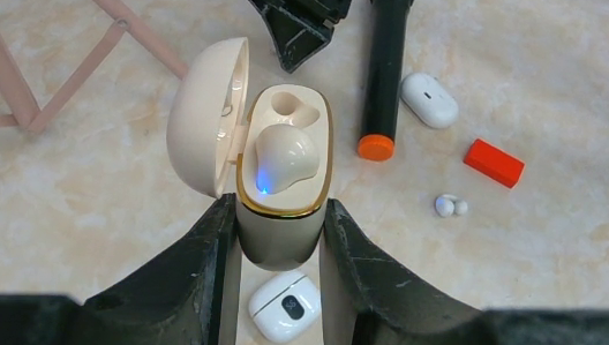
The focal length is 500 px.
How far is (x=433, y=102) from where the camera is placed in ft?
1.615

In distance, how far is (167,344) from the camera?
5.6 centimetres

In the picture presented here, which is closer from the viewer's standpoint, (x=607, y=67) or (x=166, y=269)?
(x=166, y=269)

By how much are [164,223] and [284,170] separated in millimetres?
332

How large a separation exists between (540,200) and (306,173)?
0.426m

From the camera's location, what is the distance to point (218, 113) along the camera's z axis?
0.108 m

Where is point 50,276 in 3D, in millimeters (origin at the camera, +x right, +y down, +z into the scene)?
(-202, 82, 387)

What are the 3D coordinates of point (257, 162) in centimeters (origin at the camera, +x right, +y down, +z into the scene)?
(-1.1, -0.3, 11.7)

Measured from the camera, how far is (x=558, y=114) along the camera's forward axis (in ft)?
1.756

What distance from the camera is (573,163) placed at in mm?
506

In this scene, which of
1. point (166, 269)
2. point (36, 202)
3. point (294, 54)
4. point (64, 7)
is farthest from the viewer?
point (64, 7)

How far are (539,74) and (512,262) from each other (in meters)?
0.235

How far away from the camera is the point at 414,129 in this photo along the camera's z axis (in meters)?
0.503

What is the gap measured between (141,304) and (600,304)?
464 mm

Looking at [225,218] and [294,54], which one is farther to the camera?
[294,54]

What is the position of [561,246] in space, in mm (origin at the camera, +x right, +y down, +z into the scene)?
(228, 65, 458)

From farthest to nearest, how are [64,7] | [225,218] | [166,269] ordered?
[64,7] → [225,218] → [166,269]

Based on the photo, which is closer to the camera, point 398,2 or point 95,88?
point 95,88

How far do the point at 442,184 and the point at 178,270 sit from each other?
41.5 centimetres

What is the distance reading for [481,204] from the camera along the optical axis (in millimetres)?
470

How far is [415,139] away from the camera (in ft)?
1.632

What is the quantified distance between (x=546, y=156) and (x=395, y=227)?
0.183 meters

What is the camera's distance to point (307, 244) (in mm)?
121
